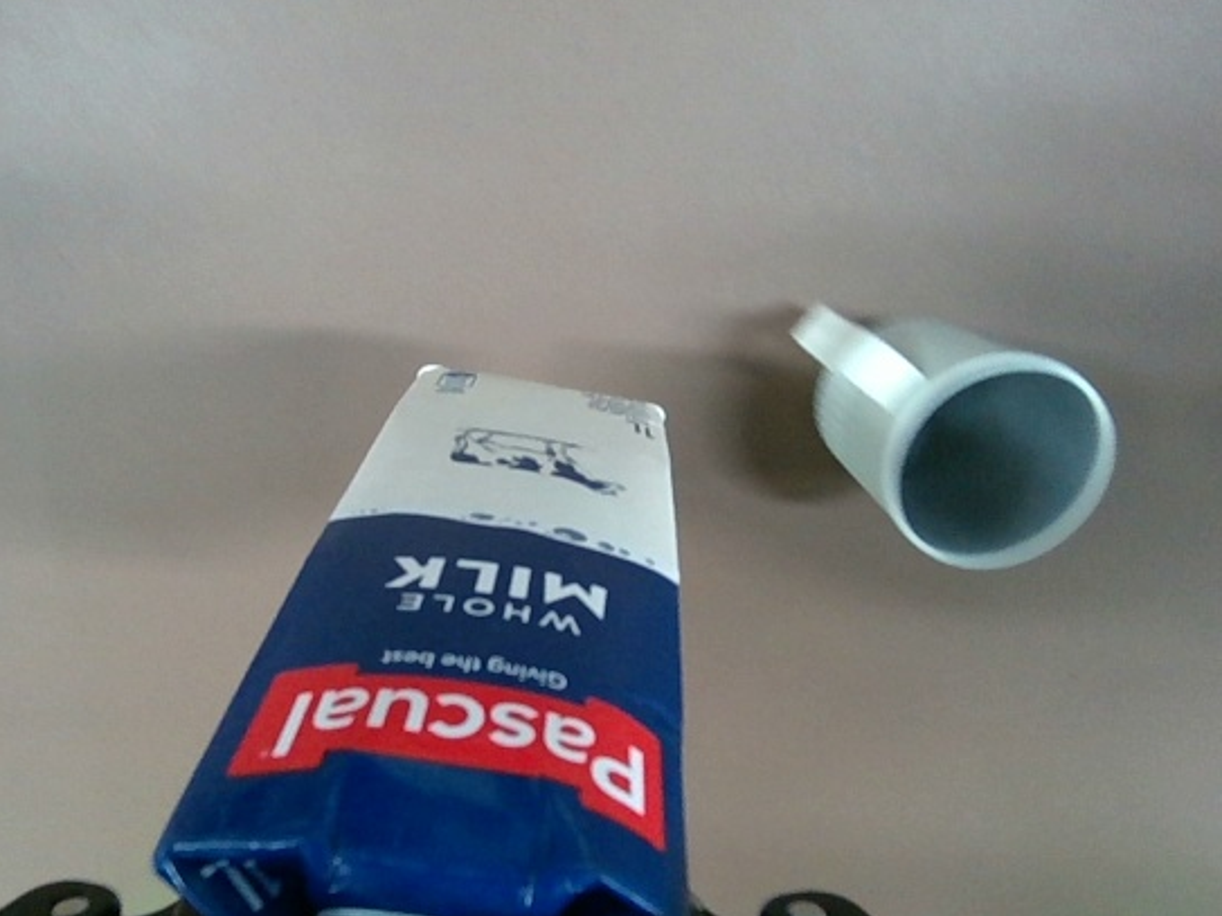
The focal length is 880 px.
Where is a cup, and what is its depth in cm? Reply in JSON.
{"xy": [980, 439], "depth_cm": 38.9}
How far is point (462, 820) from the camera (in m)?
0.100
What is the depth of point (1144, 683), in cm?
46.6
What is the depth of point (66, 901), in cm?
11.4
